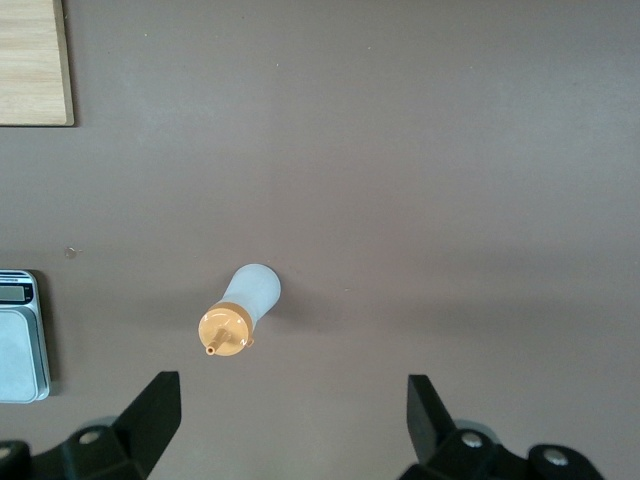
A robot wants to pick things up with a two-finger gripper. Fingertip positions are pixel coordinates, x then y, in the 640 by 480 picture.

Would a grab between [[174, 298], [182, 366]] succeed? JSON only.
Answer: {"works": false, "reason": "misses"}

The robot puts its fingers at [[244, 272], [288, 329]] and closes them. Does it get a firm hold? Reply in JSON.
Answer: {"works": false, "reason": "misses"}

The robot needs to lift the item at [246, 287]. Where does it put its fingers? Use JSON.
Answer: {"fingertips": [[192, 335], [256, 325]]}

